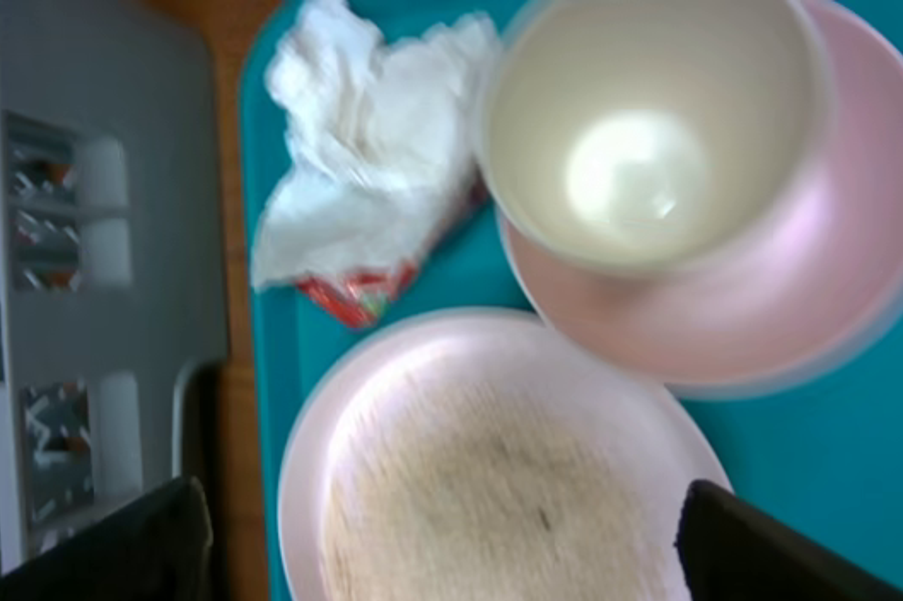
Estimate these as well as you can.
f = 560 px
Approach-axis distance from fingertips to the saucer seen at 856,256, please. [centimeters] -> 7.8 centimeters.
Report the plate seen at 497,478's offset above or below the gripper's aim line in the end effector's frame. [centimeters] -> Down: 8.8 centimeters.
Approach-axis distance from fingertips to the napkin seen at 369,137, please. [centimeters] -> 15.8 centimeters.
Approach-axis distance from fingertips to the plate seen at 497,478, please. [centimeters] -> 10.6 centimeters.
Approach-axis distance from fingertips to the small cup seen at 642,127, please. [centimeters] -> 13.6 centimeters.
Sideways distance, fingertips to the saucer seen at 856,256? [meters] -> Right: 0.119 meters.
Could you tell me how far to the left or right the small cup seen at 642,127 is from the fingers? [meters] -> Right: 0.072 meters.
